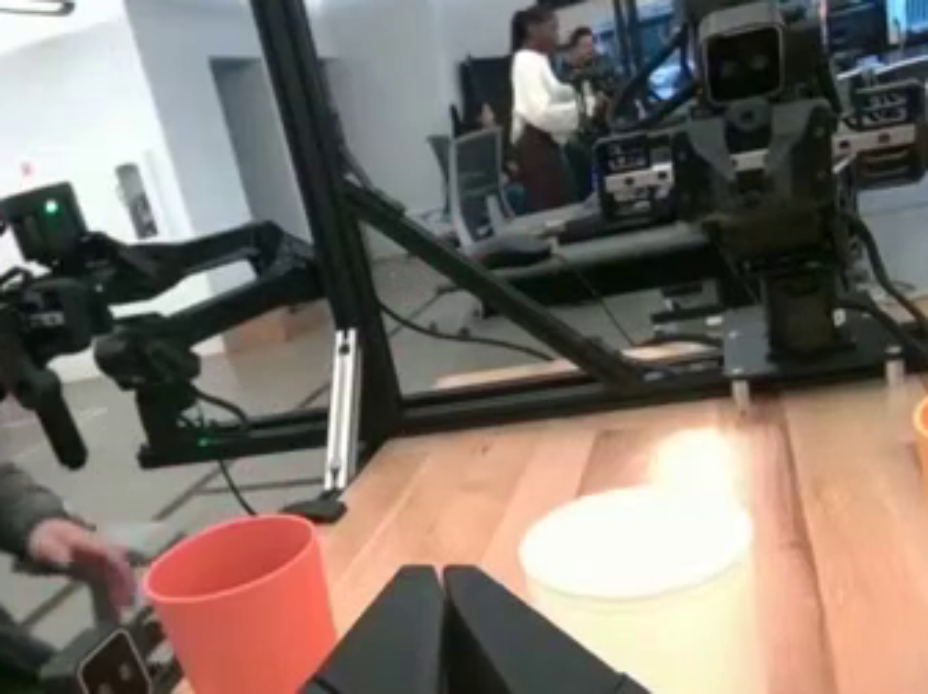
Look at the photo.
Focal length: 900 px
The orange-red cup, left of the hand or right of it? left
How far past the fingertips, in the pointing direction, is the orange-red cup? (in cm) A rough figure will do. 22
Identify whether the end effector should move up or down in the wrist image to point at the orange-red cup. down
